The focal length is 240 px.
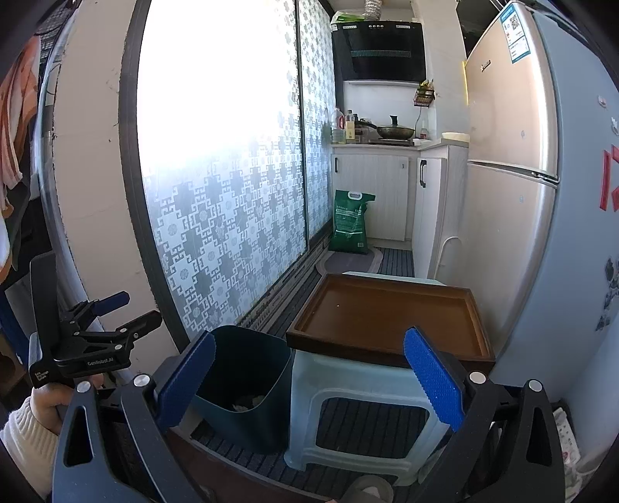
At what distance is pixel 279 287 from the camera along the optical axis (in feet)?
3.416

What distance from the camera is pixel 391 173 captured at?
1.425 metres

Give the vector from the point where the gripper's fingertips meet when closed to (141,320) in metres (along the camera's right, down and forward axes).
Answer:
(-0.159, 0.020, 0.048)

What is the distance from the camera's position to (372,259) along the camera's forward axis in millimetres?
1511

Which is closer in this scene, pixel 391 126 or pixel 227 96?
pixel 227 96

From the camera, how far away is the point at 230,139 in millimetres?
618

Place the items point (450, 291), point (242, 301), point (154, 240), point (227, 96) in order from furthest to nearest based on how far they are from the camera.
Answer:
point (242, 301) → point (227, 96) → point (154, 240) → point (450, 291)

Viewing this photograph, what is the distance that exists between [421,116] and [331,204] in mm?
1097

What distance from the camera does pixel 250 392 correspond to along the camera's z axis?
0.643 metres

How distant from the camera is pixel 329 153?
165.3 cm

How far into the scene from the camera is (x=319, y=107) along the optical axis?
4.461ft

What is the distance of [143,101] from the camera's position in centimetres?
31.6

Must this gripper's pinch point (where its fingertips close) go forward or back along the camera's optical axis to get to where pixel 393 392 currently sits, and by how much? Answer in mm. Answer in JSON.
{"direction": "forward", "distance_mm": 133}

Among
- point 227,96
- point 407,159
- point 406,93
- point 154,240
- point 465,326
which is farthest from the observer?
point 406,93

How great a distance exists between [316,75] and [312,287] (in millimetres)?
1372

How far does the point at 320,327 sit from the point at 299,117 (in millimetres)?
1069

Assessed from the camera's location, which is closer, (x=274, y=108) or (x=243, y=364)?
(x=243, y=364)

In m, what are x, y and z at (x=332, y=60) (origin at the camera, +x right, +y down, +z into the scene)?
(0.200, -1.722, 1.485)

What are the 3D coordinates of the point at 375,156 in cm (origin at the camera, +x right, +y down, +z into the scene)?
(43.7, -68.8, 141.5)

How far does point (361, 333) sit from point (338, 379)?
0.231 ft

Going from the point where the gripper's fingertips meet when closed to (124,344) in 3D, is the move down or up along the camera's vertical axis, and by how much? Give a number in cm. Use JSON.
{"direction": "down", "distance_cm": 3.2}

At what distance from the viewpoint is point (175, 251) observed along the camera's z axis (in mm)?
502

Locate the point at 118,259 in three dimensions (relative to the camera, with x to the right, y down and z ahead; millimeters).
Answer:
(-337, -2, 319)

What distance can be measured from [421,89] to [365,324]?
1643mm

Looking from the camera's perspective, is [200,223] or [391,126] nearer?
[200,223]

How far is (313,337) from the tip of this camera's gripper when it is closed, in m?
0.164

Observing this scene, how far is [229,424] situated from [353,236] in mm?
1359
